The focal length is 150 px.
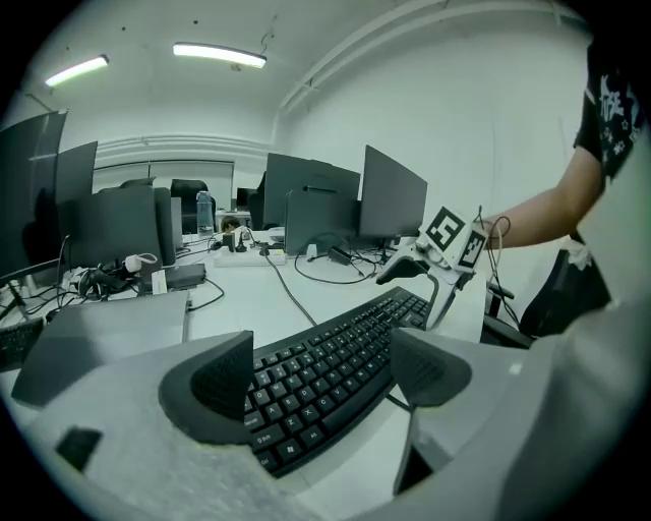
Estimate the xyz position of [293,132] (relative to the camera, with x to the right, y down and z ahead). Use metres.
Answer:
(-0.666, -2.533, 2.552)

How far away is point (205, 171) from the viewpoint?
2308 mm

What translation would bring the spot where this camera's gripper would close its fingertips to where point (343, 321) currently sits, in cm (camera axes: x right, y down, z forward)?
(2.1, 5.5, 14.4)

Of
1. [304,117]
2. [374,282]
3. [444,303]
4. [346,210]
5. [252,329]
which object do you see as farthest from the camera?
[304,117]

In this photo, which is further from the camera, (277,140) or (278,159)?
(277,140)

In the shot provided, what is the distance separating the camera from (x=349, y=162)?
1712mm

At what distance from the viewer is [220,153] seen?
7.037 feet

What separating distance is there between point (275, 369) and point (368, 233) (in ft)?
1.903

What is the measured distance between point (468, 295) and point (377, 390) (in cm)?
52.9

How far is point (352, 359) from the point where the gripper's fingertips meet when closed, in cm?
10.8

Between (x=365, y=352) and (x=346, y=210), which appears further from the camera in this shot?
(x=346, y=210)

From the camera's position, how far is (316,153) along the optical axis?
2.119 m

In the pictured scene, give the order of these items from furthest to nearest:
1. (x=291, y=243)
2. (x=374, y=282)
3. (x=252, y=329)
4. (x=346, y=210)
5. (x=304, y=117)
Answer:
(x=304, y=117) → (x=346, y=210) → (x=291, y=243) → (x=374, y=282) → (x=252, y=329)

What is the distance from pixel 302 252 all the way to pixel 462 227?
512 mm

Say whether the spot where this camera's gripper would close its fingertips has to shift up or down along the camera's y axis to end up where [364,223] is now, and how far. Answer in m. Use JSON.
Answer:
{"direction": "up", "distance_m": 0.193}

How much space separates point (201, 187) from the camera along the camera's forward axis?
1.061m

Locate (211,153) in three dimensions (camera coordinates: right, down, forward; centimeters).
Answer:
(-208.1, -190.0, 205.4)

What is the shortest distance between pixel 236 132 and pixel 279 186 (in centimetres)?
270.5

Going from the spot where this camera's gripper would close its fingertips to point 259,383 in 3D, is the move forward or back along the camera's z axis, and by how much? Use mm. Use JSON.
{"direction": "forward", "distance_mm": 21}

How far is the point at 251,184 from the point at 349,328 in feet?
11.537

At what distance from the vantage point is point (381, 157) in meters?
0.549

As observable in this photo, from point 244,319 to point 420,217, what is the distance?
1.063m

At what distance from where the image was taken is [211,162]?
7.541 ft

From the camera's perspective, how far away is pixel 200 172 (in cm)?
225.9

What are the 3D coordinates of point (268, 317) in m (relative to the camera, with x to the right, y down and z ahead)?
(-0.110, 0.113, 0.268)

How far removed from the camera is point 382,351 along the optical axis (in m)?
0.196

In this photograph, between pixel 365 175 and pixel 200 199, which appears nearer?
pixel 365 175
